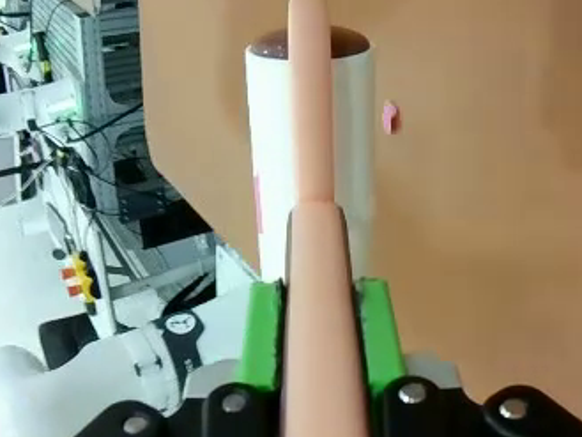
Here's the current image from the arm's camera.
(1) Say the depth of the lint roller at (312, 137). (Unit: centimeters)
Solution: Around 16.8cm.
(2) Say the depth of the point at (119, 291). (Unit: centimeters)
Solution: Around 198.3cm.
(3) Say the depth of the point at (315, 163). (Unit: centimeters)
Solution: Around 17.0cm.
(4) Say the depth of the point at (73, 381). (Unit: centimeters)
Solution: Around 70.4cm.
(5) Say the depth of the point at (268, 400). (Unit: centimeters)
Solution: Around 11.2cm.
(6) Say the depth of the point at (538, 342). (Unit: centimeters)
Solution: Around 31.9cm.
